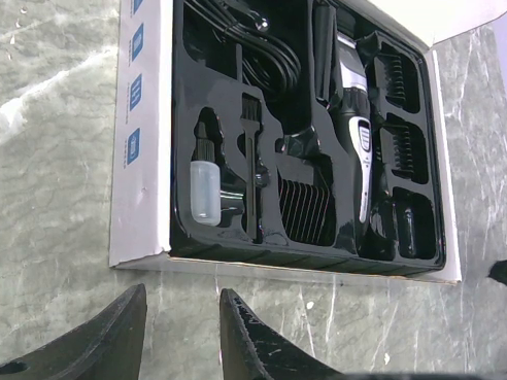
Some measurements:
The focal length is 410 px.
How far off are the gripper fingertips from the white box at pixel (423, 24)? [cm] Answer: 34
